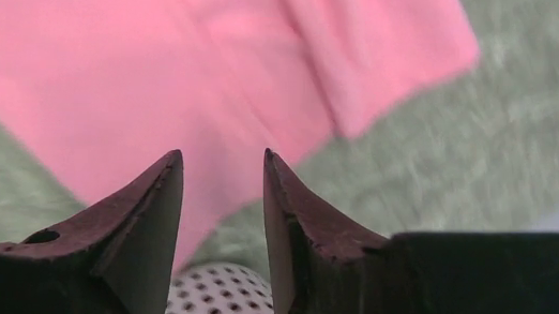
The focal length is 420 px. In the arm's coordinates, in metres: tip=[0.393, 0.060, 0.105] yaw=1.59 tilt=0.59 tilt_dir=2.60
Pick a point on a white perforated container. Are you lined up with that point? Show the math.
White perforated container: at (220, 307)
Going straight down, the gripper lands at: (171, 82)
Offset right in the picture ≈ 0.010 m
Offset up in the picture ≈ -0.119 m
Picture right, in the arm's axes = (cos(yaw), sin(yaw)) = (cos(1.59), sin(1.59)) = (-0.019, 1.000)
Picture up, in the arm's axes = (-sin(yaw), cos(yaw)) = (-1.000, -0.019)
Move = offset right × picture right + offset up × picture up = 0.010 × (-0.019, 1.000) + (-0.119) × (-1.000, -0.019) = (0.119, 0.012) m
Target = tip + move = (0.393, 0.060) + (0.119, 0.012) = (0.512, 0.072) m
Distance to move = √(0.119² + 0.012²) = 0.120 m
Lined up (within 0.02 m)? 0.120 ≥ 0.02, so no
